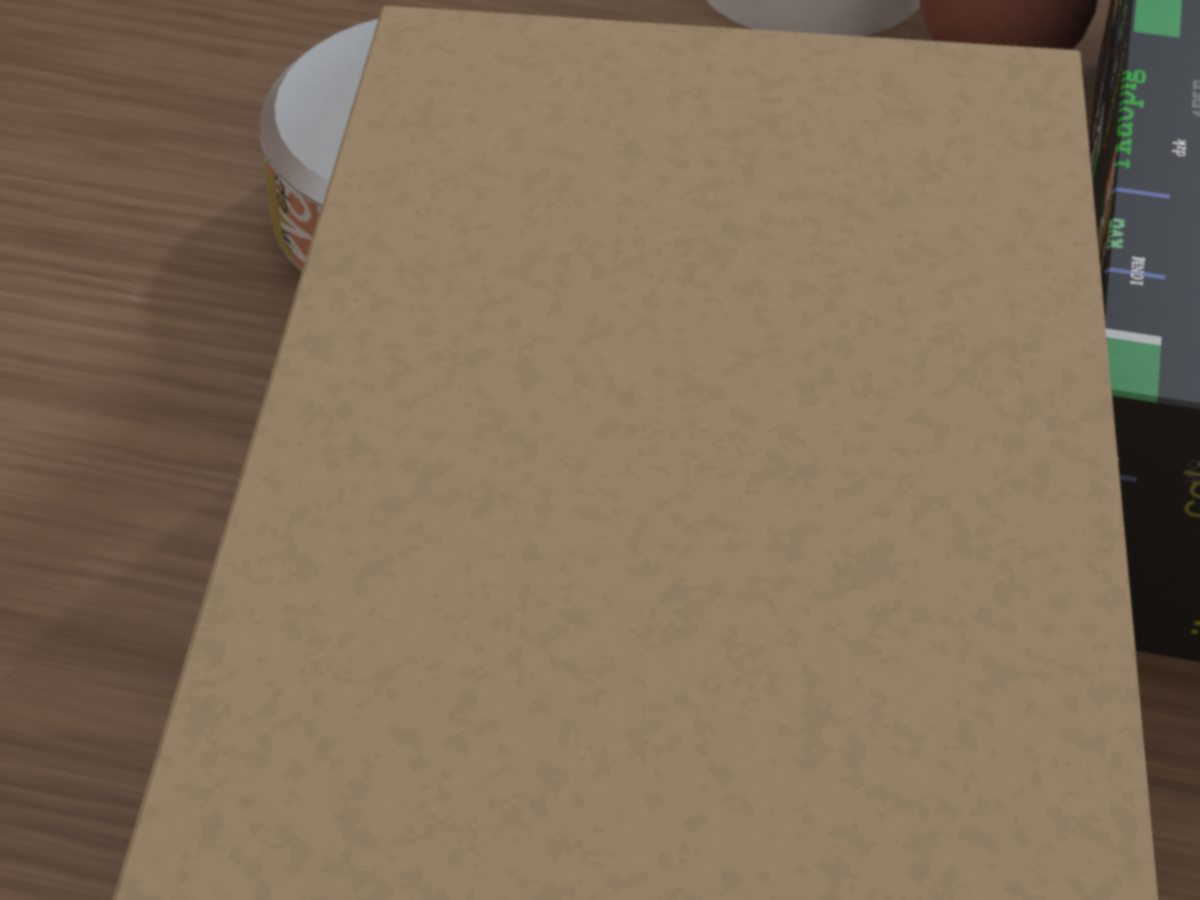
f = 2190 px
What's the as-the-crow-flies distance from the point at x=108, y=770 to the point at x=381, y=283?
Options: 51 centimeters | 6 centimeters | 12 centimeters | 25 centimeters
Answer: 12 centimeters
How much distance lies between the point at x=419, y=739 and the point at x=105, y=673, point to point?
Options: 7 centimeters | 70 centimeters | 15 centimeters | 33 centimeters
Answer: 15 centimeters
closer one? the point at x=740, y=394 / the point at x=105, y=673
Options: the point at x=105, y=673 | the point at x=740, y=394
Answer: the point at x=740, y=394
